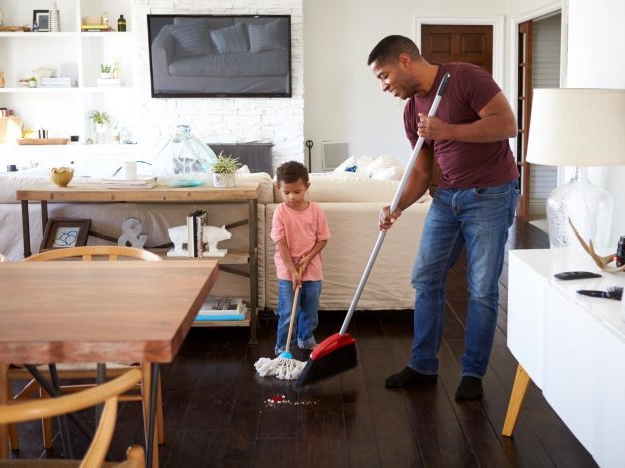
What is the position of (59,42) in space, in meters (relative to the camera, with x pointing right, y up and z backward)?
(-2.60, 1.97, -8.50)

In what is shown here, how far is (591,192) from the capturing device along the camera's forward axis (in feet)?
9.24

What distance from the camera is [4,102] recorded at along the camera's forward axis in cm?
857

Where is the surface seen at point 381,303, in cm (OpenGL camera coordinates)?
(38, -38, -447)

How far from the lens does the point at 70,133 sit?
8635 mm

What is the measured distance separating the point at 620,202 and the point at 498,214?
0.50 metres

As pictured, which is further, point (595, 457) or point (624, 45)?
point (624, 45)

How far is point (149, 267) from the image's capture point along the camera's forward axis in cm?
240

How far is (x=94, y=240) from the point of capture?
14.4ft

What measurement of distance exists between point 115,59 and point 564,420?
7165mm

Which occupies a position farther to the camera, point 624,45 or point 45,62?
point 45,62

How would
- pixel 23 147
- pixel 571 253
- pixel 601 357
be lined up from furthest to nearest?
1. pixel 23 147
2. pixel 571 253
3. pixel 601 357

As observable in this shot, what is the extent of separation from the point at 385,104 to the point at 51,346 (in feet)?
24.4

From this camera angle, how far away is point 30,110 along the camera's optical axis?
8.61 m

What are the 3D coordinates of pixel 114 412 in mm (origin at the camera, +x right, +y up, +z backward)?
(-330, -298, -1378)

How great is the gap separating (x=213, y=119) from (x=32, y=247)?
4.08 metres

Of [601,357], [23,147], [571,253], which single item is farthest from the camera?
[23,147]

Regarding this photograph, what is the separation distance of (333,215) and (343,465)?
185 centimetres

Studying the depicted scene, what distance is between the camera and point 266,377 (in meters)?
3.58

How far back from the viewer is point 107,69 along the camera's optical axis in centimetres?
836

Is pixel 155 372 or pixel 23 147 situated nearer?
pixel 155 372

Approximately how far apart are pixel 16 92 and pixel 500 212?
6.69 metres

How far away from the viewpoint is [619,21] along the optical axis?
10.2 feet
